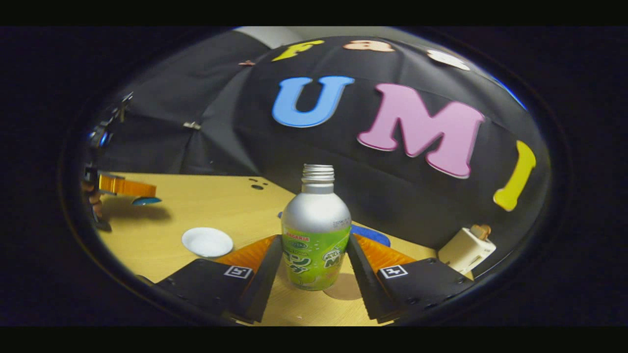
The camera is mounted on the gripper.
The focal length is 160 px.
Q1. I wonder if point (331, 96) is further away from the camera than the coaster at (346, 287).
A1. yes

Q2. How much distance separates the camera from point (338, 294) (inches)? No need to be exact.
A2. roughly 8in

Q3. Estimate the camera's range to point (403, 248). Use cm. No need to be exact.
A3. roughly 44cm

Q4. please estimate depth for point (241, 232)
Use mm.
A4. roughly 303mm

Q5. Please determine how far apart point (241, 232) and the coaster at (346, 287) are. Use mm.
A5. roughly 254mm

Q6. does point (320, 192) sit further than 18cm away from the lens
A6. no

